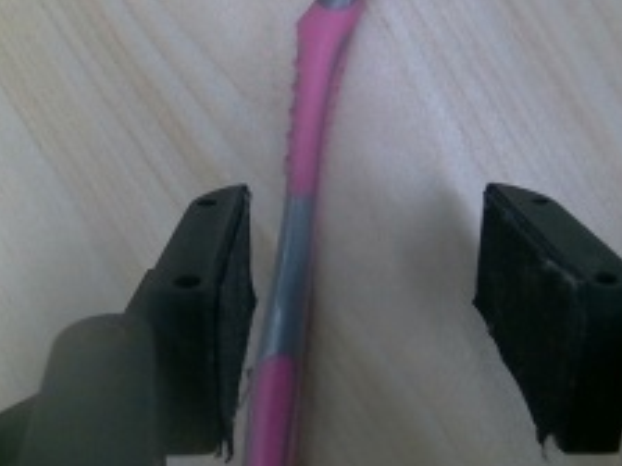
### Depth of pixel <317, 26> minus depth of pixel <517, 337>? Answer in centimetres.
3.5

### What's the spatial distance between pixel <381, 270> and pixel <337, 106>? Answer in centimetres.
3.6

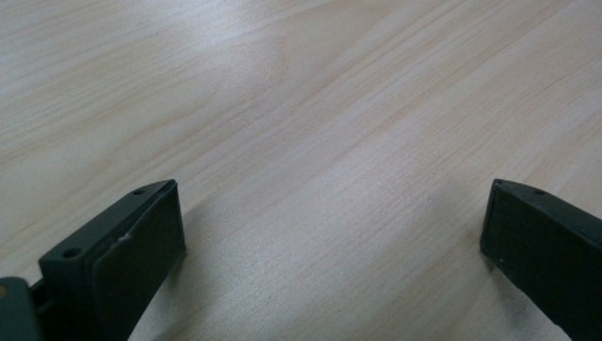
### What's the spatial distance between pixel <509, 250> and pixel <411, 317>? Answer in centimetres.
3.6

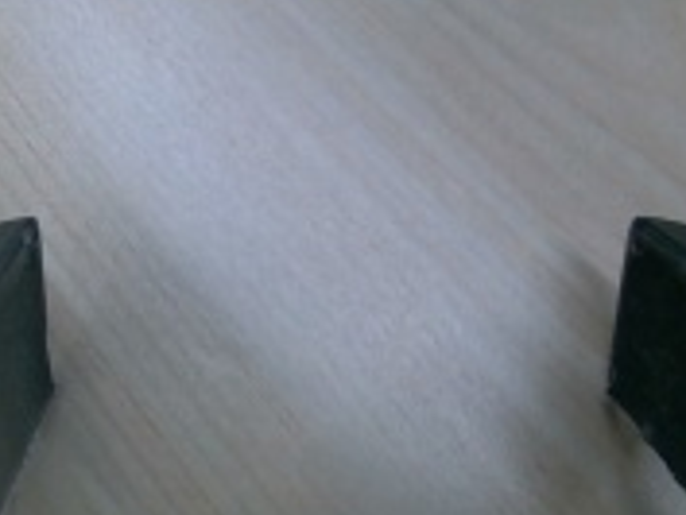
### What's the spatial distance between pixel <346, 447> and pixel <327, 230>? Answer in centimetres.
2.8

